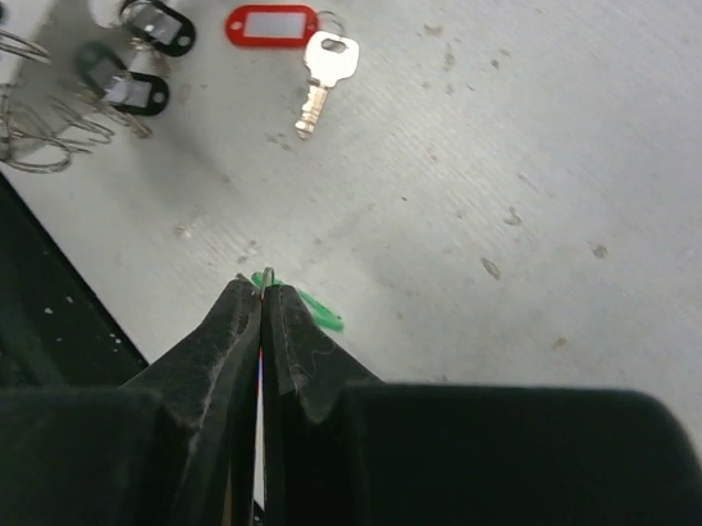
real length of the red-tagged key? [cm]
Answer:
In real life, the red-tagged key is about 4.8cm long.
